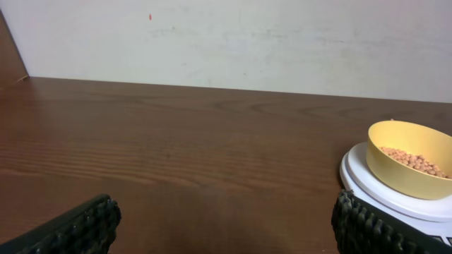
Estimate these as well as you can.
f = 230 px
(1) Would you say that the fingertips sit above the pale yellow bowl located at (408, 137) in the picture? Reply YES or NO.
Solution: NO.
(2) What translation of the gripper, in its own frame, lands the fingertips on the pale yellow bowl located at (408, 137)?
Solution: Right by 26.5 cm; down by 8.7 cm; forward by 22.2 cm.
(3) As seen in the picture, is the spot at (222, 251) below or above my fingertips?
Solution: Below.
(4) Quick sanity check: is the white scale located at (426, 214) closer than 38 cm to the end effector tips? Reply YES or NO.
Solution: YES.
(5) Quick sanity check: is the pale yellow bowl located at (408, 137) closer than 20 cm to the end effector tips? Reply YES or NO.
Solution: NO.
